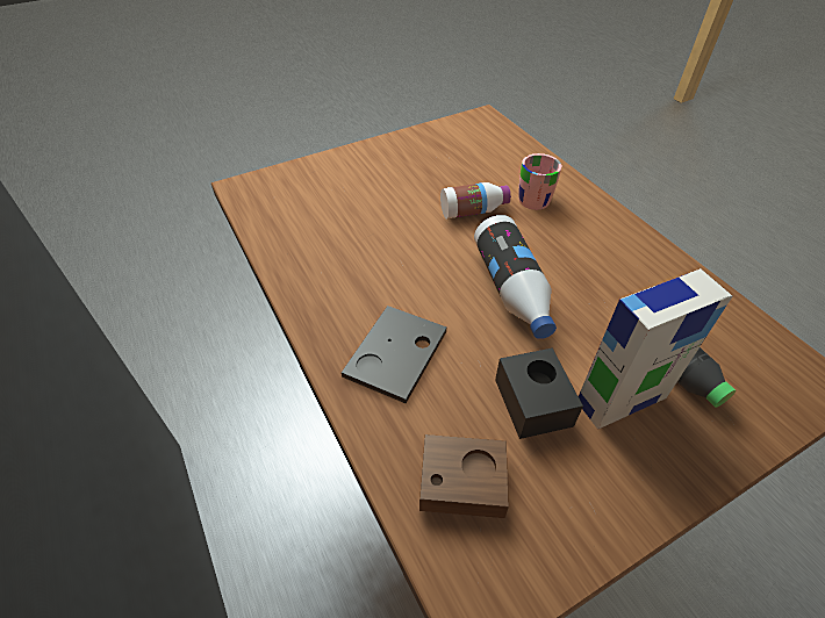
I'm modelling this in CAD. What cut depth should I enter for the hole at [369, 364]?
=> Approx. 4 millimeters
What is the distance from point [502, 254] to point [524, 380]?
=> Approx. 197 millimeters
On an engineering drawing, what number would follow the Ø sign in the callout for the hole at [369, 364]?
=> Approx. 33 millimeters
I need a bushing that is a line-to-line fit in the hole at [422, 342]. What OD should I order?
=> Approx. 20 millimeters
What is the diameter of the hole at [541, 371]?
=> Approx. 34 millimeters
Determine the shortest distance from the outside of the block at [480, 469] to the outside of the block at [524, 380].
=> Approx. 27 millimeters
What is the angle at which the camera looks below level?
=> Approx. 48°
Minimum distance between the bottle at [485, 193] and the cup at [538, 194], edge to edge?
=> Approx. 22 millimeters
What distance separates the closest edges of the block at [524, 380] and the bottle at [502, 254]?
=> Approx. 35 millimeters
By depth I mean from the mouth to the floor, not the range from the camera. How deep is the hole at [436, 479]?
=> Approx. 9 millimeters
